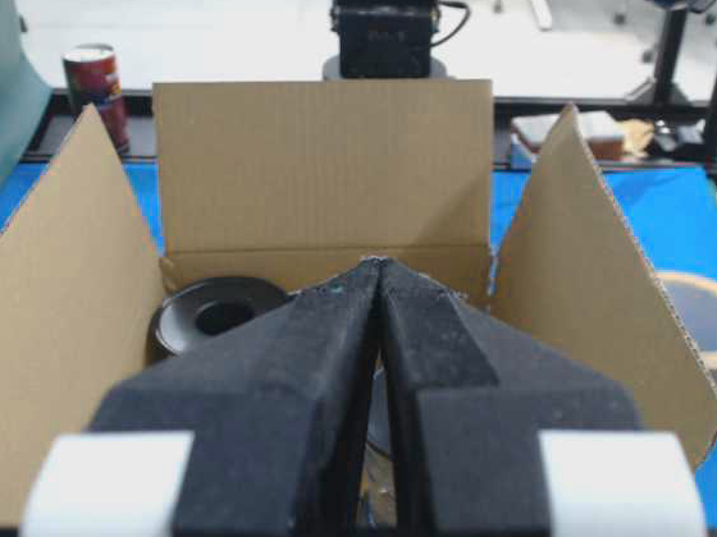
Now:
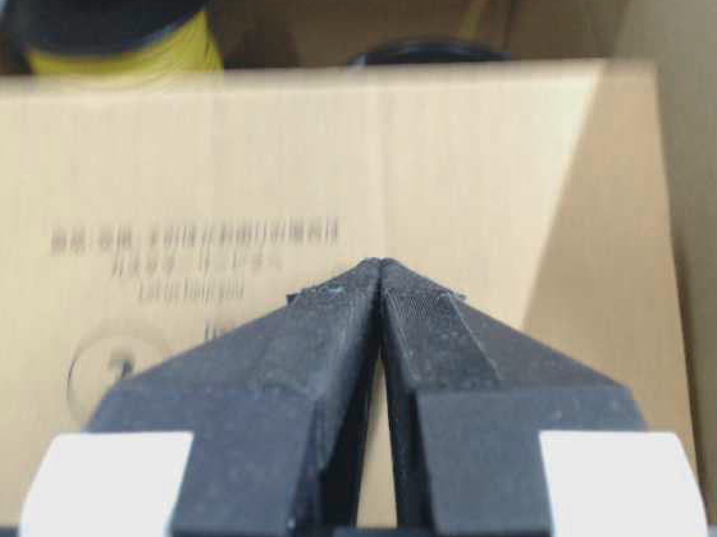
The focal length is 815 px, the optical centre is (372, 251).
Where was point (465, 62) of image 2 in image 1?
hidden
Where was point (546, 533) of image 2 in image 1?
on the gripper
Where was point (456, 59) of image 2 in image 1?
hidden
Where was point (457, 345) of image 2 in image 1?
on the gripper
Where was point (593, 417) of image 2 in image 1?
on the gripper
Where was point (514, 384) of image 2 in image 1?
on the gripper
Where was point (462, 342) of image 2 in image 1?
on the gripper
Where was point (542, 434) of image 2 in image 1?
on the gripper
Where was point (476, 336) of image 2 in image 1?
on the gripper
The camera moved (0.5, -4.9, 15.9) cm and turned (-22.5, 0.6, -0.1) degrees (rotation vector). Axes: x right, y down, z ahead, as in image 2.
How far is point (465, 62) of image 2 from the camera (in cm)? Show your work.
Match in image 1: hidden, so can't triangulate
Depth ≈ 27.4 cm
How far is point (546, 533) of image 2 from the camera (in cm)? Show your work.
Match in image 1: it moves with the camera, so can't triangulate
Depth ≈ 6.1 cm
